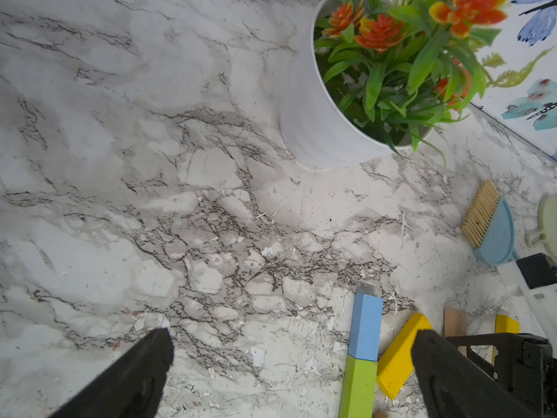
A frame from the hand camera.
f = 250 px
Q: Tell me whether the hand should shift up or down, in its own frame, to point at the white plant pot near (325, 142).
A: up
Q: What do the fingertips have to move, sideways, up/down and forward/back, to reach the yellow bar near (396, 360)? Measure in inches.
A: right by 4.6 inches, down by 7.5 inches, forward by 4.4 inches
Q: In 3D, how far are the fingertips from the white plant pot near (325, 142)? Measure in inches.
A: 6.0 inches
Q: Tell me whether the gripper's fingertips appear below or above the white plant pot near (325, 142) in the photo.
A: below
